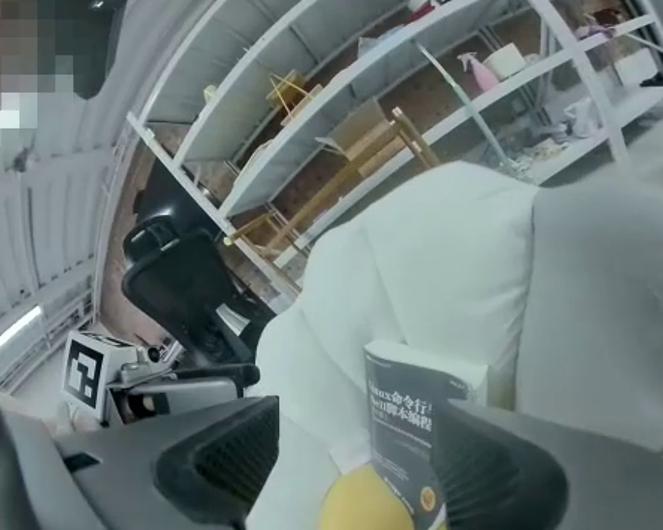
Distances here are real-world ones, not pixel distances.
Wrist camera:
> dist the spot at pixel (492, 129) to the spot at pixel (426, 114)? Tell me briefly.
46.3 cm or so.
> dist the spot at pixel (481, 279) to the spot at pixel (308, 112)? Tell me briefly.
99.6 cm or so.
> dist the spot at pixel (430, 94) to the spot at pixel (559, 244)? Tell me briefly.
161.0 cm or so.
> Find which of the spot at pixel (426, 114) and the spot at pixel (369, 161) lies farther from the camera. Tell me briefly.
I think the spot at pixel (426, 114).
